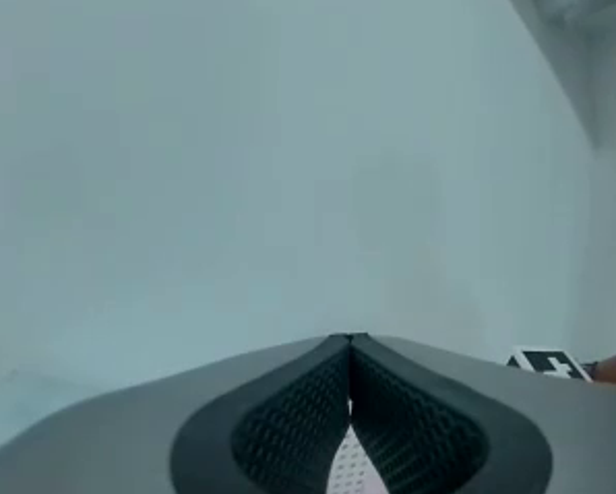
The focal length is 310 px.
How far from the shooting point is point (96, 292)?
1.721ft

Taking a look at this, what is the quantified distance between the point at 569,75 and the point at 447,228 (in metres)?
0.788

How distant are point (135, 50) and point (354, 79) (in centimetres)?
43.8

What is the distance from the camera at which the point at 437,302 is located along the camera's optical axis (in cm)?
68.9

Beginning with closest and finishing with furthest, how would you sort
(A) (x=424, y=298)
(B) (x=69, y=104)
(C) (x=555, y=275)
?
(B) (x=69, y=104) < (A) (x=424, y=298) < (C) (x=555, y=275)

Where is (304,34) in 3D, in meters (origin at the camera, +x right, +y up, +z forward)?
(-0.016, 0.429, 0.540)

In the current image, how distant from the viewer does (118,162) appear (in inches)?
19.79

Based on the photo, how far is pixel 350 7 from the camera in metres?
0.551

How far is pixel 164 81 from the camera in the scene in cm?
49.8

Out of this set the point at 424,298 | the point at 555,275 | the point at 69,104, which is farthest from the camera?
the point at 555,275

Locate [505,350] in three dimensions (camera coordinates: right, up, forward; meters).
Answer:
(0.534, -0.309, 0.771)

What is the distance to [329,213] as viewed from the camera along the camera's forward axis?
23.70 inches

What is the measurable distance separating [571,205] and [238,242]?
0.993 metres

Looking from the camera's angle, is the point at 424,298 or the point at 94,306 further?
the point at 424,298

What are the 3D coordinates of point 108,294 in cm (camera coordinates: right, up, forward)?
(-35.6, -9.5, 53.0)

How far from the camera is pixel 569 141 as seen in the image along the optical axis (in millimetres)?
764

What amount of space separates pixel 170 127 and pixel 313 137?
26.6 centimetres

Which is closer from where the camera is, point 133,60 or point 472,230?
point 133,60

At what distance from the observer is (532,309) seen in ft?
2.568

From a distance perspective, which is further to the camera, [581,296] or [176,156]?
[581,296]

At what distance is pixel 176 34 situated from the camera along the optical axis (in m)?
0.487

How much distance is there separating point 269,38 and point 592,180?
1.134 metres

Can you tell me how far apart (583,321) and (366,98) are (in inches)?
41.53
